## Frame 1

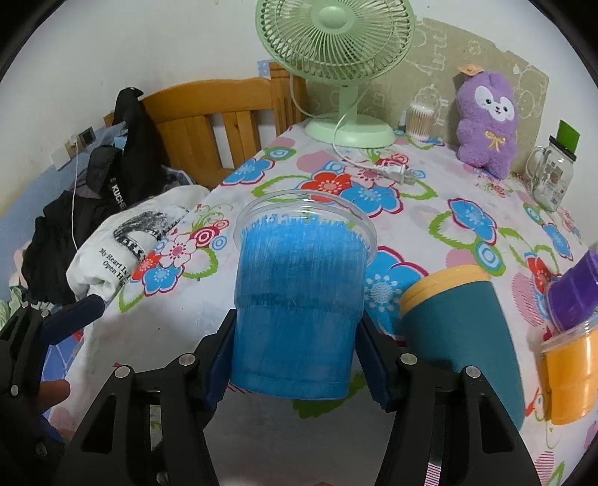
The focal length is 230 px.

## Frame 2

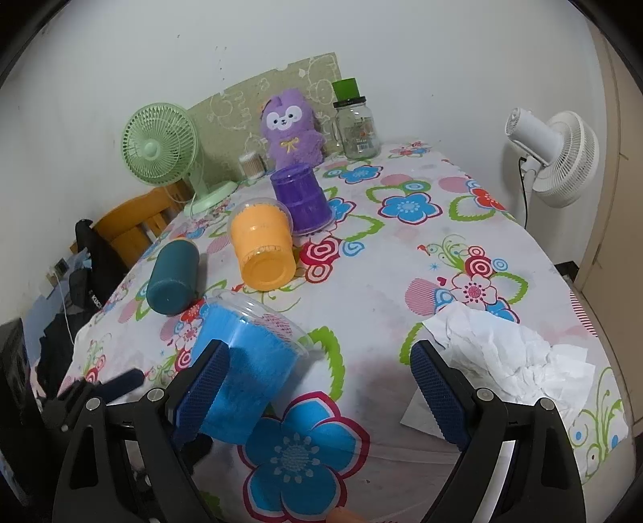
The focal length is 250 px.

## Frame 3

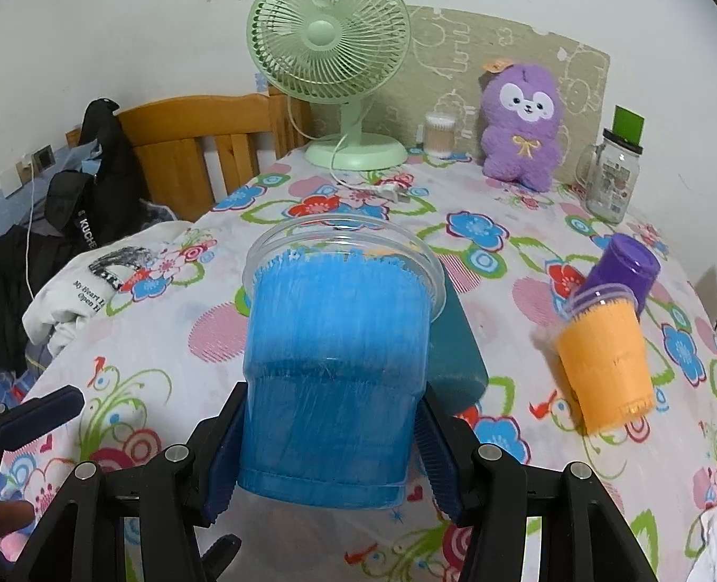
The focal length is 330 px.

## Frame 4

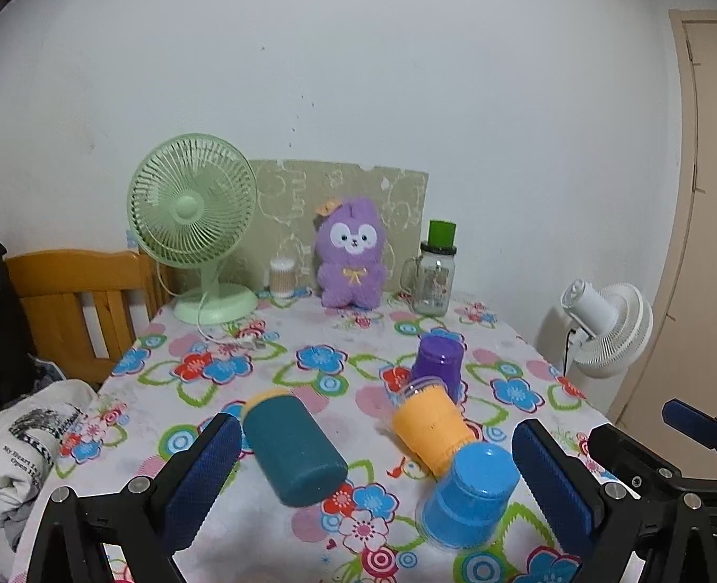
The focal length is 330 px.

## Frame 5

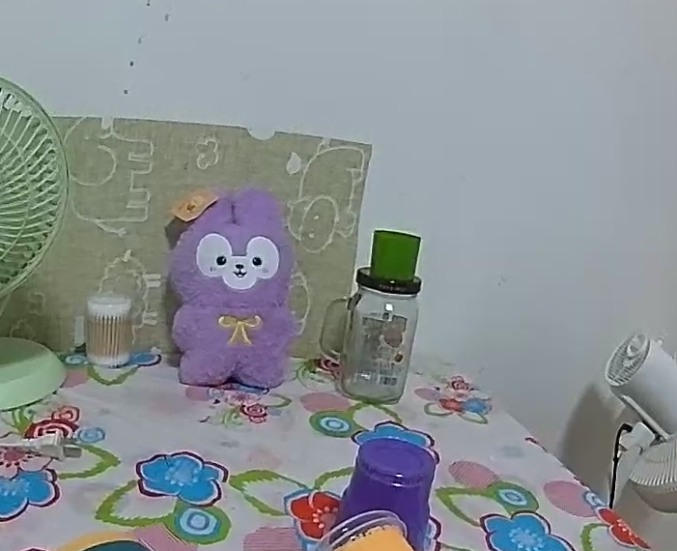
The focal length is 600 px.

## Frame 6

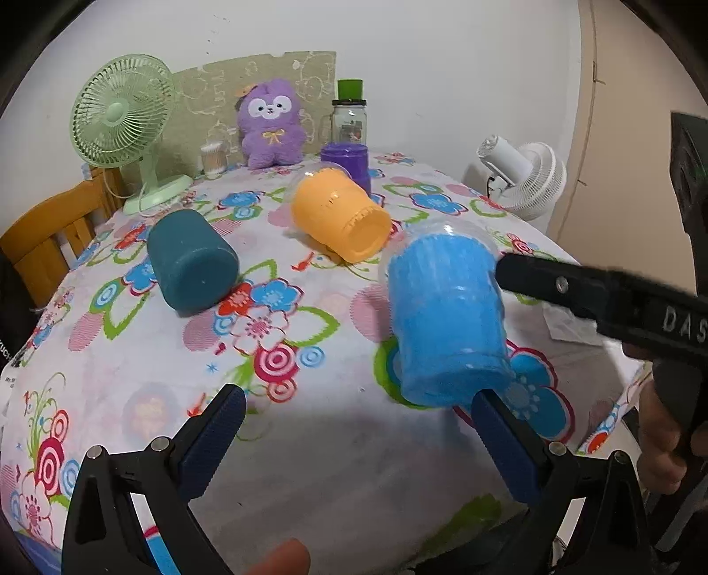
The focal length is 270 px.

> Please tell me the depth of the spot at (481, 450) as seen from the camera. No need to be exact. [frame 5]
The camera is 23 inches from the spot at (481, 450).
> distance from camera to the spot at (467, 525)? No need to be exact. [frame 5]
Somewhere near 17 inches.
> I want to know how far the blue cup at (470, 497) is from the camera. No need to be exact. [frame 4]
Roughly 7 inches from the viewpoint.
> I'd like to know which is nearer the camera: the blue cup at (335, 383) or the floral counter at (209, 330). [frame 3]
It's the blue cup.
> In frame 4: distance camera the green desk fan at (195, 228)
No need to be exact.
Approximately 18 inches.
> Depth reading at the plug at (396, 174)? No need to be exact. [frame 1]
Its depth is about 10 inches.
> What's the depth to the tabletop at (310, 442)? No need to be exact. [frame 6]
5 inches or so.
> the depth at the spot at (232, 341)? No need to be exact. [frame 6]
About 7 inches from the camera.
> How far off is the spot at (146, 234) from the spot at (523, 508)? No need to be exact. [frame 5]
I'd say 20 inches.
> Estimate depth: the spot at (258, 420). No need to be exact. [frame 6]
5 inches, roughly.
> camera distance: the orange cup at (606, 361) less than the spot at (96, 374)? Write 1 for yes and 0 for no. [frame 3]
1
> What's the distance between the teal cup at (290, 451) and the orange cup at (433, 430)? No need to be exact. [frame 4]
Roughly 5 inches.
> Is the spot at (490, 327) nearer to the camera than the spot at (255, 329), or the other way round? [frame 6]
The spot at (490, 327) is the nearer one.
